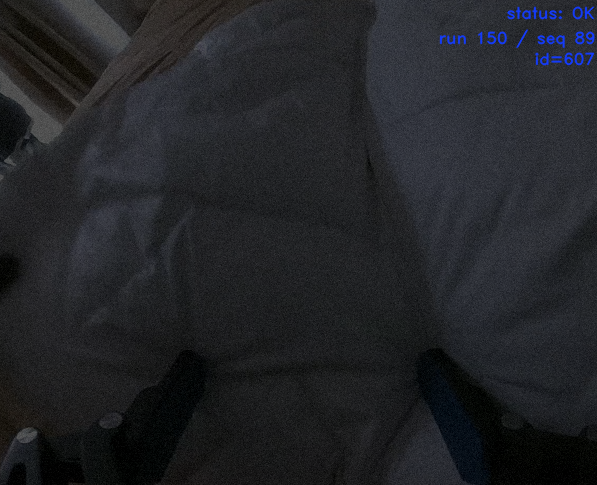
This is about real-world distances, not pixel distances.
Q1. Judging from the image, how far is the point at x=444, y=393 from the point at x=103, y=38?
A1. 83 inches

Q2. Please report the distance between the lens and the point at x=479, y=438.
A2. 2 inches

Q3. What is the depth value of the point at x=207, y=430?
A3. 4 inches

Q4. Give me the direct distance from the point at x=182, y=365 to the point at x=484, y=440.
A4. 4 inches

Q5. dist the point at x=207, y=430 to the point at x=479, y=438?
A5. 3 inches

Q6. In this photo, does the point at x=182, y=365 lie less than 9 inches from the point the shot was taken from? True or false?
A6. true

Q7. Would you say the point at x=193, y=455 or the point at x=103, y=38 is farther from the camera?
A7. the point at x=103, y=38

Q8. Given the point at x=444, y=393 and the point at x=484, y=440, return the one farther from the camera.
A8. the point at x=444, y=393

